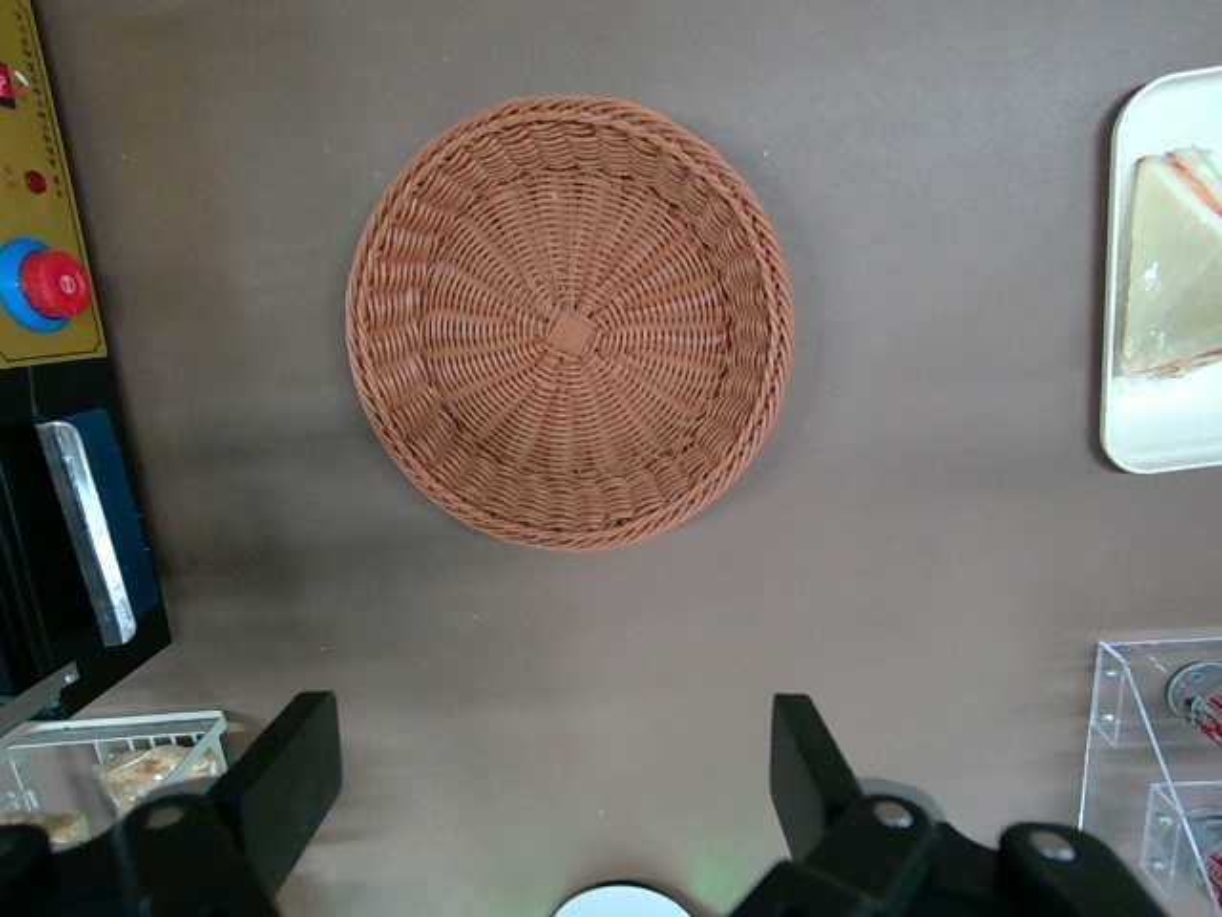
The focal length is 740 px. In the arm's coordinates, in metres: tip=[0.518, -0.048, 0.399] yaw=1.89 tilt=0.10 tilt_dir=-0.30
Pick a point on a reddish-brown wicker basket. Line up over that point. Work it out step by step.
Reddish-brown wicker basket: pixel (569, 319)
Where the gripper would land: (626, 410)
Offset right in the image ≈ -0.040 m
Offset up in the image ≈ 0.065 m
Image right, in the arm's axes = (cos(yaw), sin(yaw)) = (cos(1.89), sin(1.89)) = (-0.314, 0.949)
Image up, in the arm's axes = (-sin(yaw), cos(yaw)) = (-0.949, -0.314)
Move = offset right × image right + offset up × image up = -0.040 × (-0.314, 0.949) + 0.065 × (-0.949, -0.314) = (-0.049, -0.058) m
Goal = tip + move = (0.518, -0.048) + (-0.049, -0.058) = (0.469, -0.106) m
Length of the move = √((-0.049)² + (-0.058)²) = 0.076 m
Lined up already (within 0.02 m)? 0.076 ≥ 0.02, so no
